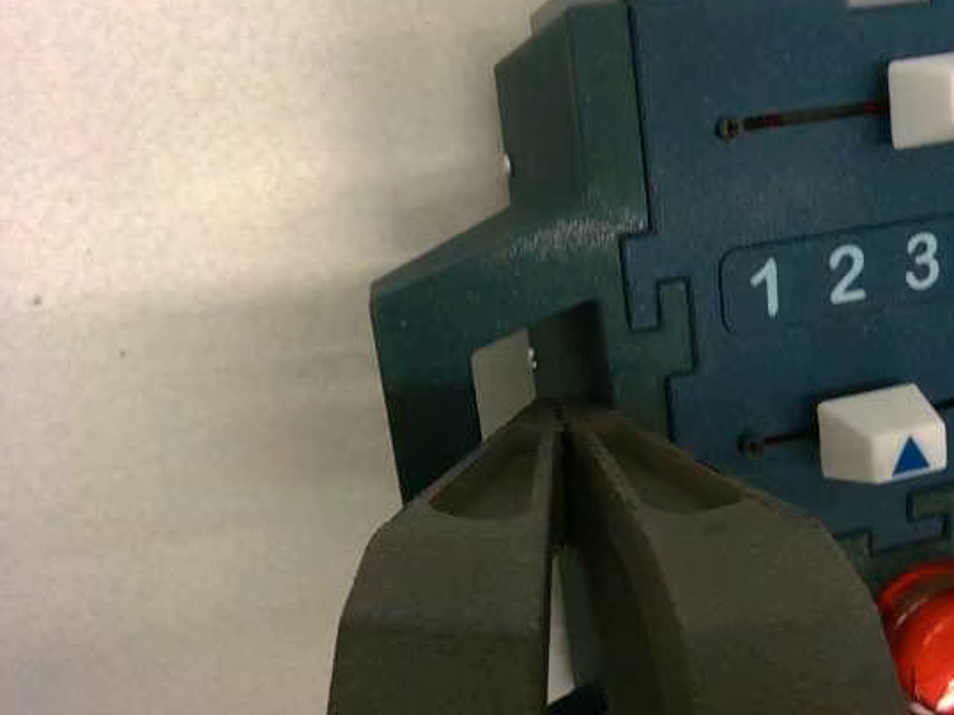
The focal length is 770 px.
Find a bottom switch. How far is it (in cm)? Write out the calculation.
Pixel: (882, 430)
Edges: (873, 392), (890, 481)
Apparent size = √((890 − 873)² + (481 − 392)²) = 91 px
Actual size ≈ 1.6 cm
Distance from the camera = focal length × actual size / apparent size = 770 × 1.6 / 91 = 13.5 cm
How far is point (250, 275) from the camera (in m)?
0.204
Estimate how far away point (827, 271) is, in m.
0.135
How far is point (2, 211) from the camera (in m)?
0.192
